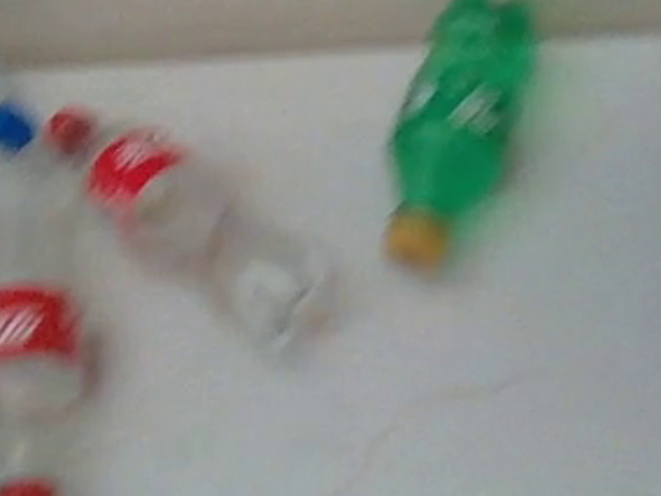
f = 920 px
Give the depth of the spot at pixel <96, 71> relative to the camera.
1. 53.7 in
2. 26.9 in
2
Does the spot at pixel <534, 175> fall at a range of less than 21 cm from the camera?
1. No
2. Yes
1
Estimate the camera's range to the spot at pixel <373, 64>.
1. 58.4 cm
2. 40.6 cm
1
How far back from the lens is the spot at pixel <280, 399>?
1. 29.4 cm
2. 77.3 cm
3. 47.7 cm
3
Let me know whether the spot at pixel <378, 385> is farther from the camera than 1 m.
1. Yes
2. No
2
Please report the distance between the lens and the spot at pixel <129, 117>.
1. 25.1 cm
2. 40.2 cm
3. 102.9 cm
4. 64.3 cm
4
